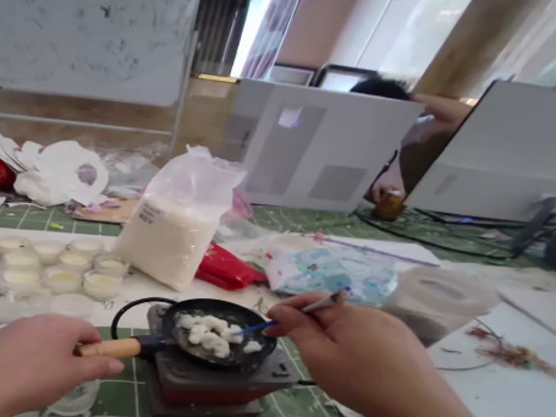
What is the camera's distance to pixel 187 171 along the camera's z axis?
51.3 cm

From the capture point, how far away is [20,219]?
63.0 cm

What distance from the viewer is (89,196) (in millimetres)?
791

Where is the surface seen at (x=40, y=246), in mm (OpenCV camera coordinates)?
(-336, 62, 493)

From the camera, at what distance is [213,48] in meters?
2.435

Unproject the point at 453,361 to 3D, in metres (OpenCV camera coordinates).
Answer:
(0.221, 0.265, 0.554)

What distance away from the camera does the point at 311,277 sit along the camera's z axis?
59.9 centimetres

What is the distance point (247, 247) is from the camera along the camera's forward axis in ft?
2.469

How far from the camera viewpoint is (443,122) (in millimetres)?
1893

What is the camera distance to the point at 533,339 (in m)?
0.692

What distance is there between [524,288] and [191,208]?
75.2 cm

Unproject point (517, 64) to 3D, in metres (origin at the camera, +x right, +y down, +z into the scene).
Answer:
(0.930, -0.757, 2.329)

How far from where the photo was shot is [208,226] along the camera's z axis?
54.6cm

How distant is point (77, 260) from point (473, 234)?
1.091 meters
